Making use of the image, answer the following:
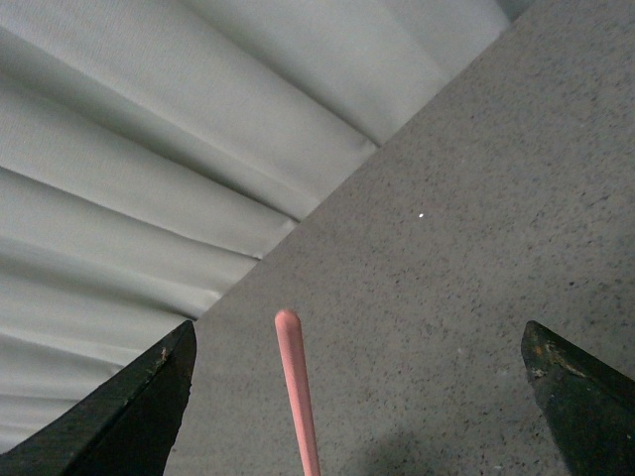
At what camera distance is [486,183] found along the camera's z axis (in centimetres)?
31.6

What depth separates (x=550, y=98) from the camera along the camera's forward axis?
29.9 cm

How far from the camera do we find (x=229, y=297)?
573mm

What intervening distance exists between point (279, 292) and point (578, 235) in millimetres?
322

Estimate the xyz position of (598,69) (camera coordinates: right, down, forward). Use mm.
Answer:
(199, -123, 277)

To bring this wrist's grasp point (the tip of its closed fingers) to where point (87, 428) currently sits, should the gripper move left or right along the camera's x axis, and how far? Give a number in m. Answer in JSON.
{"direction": "left", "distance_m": 0.045}

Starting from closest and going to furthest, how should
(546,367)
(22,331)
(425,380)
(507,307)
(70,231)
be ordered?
(546,367), (507,307), (425,380), (70,231), (22,331)

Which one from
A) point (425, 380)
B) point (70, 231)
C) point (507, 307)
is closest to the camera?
point (507, 307)

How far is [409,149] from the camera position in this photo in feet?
1.303

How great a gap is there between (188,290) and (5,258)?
226 mm

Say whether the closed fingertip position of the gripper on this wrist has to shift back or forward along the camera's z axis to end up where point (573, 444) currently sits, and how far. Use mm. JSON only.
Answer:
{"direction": "back", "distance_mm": 18}

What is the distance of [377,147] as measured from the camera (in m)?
0.447

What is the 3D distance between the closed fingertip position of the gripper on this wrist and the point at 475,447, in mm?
210

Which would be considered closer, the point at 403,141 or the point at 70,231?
the point at 403,141

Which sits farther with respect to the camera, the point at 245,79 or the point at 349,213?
the point at 349,213

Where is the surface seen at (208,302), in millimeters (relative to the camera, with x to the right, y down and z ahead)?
(-167, 92, 605)

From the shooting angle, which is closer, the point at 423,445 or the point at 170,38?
the point at 423,445

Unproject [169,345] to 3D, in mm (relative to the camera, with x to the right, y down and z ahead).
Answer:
(-32, 22, 85)

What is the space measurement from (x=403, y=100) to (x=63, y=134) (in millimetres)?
330

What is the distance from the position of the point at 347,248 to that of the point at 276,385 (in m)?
0.168

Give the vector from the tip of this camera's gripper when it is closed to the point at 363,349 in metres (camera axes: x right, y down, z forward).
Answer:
(0.033, 0.073, 0.253)

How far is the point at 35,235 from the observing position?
0.429 m

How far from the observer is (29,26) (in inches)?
11.00

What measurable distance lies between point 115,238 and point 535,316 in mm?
434

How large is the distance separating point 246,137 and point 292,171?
0.067m

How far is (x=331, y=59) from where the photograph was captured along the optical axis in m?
0.375

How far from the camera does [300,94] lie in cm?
38.4
